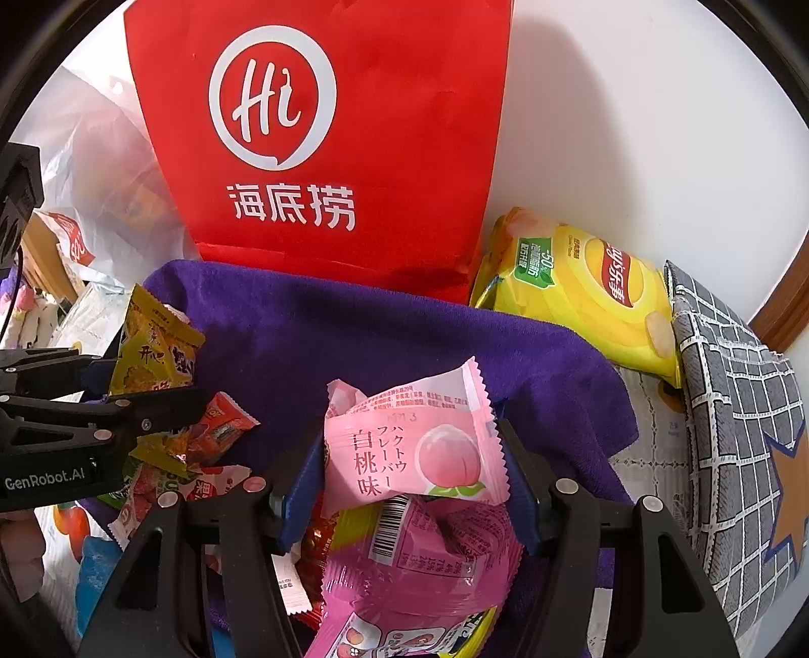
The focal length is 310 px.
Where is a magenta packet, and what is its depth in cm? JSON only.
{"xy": [394, 594], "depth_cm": 7.6}
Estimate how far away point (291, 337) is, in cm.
20.3
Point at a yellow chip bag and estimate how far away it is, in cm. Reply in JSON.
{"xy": [158, 348], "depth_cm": 11.4}
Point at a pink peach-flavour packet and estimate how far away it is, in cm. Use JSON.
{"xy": [425, 437], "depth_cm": 9.5}
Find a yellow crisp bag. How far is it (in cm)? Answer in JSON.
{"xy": [546, 270], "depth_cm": 18.7}
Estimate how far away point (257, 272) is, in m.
0.197
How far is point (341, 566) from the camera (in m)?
0.084
